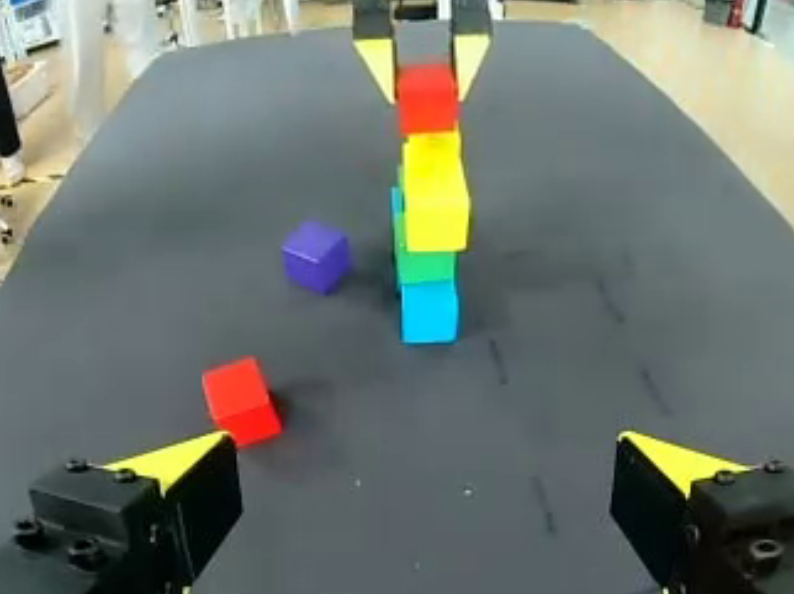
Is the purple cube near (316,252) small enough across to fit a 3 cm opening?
No
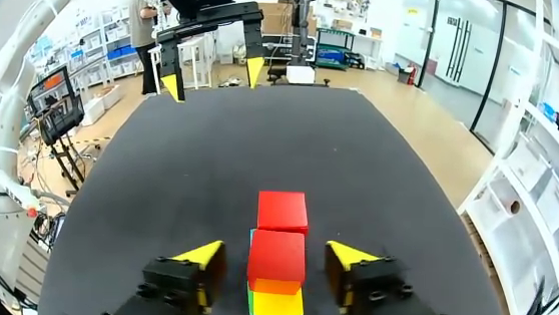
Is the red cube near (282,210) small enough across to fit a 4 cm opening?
Yes
